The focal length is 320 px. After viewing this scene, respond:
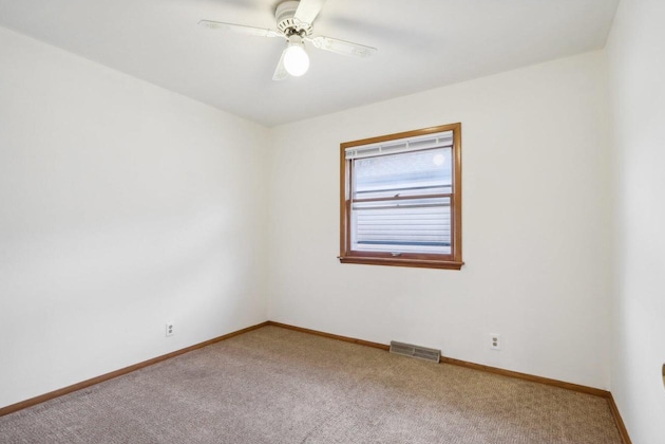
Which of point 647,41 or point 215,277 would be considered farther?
point 215,277

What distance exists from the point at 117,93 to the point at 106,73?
0.53ft

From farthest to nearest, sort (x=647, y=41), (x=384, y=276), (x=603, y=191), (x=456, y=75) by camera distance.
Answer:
(x=384, y=276) → (x=456, y=75) → (x=603, y=191) → (x=647, y=41)

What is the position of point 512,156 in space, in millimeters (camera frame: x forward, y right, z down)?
(2651, 1480, -535)

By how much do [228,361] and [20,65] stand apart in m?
2.73

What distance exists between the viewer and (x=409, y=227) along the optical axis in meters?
3.25

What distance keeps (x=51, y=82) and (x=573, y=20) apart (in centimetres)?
358

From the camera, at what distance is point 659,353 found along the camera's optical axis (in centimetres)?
132

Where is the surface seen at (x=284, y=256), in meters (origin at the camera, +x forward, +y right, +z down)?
(4.00, -0.60, 0.42)

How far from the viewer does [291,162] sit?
3965 mm

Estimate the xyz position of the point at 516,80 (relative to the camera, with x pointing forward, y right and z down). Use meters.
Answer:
(2.65, 1.52, -1.16)

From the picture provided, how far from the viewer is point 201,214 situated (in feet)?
11.0

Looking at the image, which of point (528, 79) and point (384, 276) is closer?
point (528, 79)

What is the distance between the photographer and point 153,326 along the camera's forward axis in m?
2.91

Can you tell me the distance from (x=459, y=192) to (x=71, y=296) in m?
3.23

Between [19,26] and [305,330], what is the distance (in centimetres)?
352

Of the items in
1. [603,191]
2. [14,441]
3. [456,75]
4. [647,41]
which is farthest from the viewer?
[456,75]

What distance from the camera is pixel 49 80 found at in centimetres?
231

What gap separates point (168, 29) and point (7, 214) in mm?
1614

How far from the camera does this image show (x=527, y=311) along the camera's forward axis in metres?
2.57

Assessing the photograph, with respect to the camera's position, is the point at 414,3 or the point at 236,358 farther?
the point at 236,358

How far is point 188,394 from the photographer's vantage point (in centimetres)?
234

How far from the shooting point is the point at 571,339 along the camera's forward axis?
7.91 feet
